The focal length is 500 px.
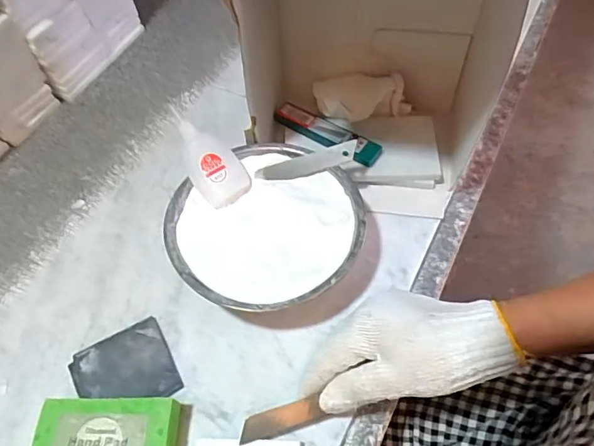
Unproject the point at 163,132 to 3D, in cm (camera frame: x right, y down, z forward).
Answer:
(-15.2, -10.3, 56.4)

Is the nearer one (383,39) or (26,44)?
(383,39)

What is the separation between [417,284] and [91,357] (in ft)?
0.927

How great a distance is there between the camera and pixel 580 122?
1.607m

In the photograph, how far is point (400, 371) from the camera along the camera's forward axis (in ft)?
1.058

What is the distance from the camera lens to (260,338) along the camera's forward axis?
414mm

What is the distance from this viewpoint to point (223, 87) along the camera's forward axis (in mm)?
590

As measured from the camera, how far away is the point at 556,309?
0.318 meters

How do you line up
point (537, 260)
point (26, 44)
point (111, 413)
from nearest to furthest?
point (111, 413) → point (26, 44) → point (537, 260)

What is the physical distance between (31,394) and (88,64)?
1.307 feet

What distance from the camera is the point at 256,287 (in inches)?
15.50

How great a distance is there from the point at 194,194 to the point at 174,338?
0.125 metres

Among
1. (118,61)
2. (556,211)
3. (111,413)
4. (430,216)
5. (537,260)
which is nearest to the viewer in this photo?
(111,413)

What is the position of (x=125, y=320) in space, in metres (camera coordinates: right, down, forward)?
(-0.147, 0.084, 0.425)

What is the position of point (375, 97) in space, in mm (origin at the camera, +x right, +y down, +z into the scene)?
(78, -126, 497)

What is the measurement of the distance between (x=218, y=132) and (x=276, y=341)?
27.0 centimetres

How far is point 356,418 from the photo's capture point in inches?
15.02

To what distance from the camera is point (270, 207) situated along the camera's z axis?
0.444 m

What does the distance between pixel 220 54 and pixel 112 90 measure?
14.1 centimetres

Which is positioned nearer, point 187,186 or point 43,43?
point 187,186

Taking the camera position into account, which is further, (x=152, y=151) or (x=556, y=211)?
(x=556, y=211)

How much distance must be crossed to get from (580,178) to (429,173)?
1.251m

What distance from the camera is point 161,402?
1.165ft
